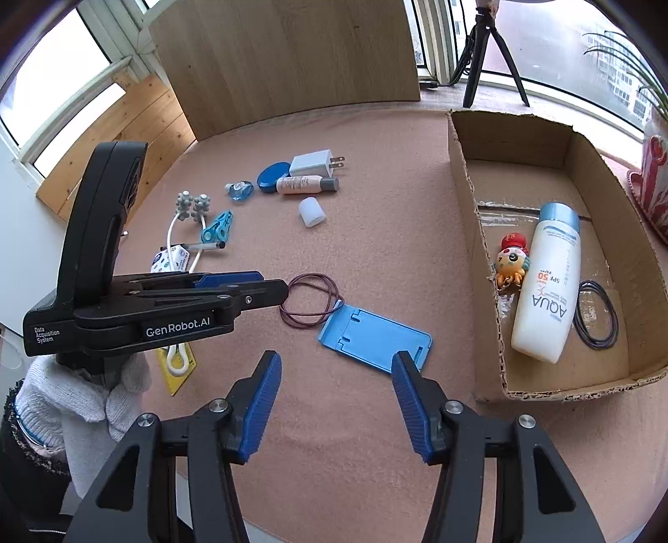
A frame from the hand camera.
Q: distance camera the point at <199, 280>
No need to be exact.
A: The point at <199, 280> appears at a camera distance of 18 cm.
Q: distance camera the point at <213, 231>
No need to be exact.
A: The point at <213, 231> appears at a camera distance of 29 cm.
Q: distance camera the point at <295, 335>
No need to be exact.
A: The point at <295, 335> appears at a camera distance of 20 cm.
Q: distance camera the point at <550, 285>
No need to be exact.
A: The point at <550, 285> appears at a camera distance of 12 cm.
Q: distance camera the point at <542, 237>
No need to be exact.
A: The point at <542, 237> appears at a camera distance of 14 cm.
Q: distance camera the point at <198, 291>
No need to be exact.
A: The point at <198, 291> appears at a camera distance of 12 cm.
